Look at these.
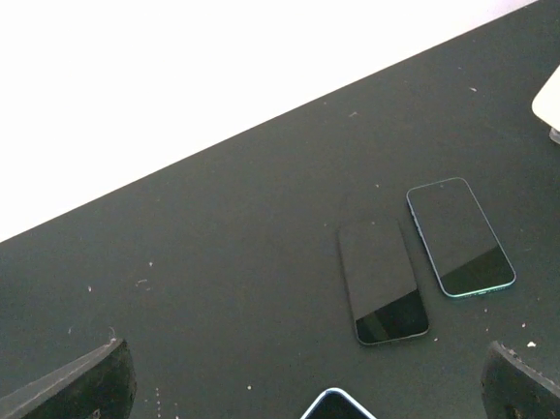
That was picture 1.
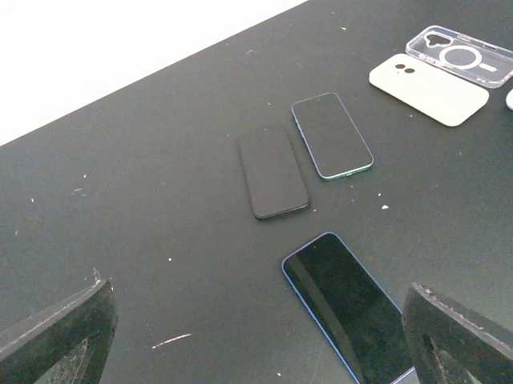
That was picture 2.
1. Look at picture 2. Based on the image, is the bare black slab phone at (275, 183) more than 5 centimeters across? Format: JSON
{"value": true}
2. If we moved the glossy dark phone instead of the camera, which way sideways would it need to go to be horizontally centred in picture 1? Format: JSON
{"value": "left"}
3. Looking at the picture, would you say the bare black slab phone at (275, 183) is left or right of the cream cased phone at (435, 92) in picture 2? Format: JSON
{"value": "left"}
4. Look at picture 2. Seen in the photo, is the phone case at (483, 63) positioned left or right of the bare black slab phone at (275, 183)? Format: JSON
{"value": "right"}
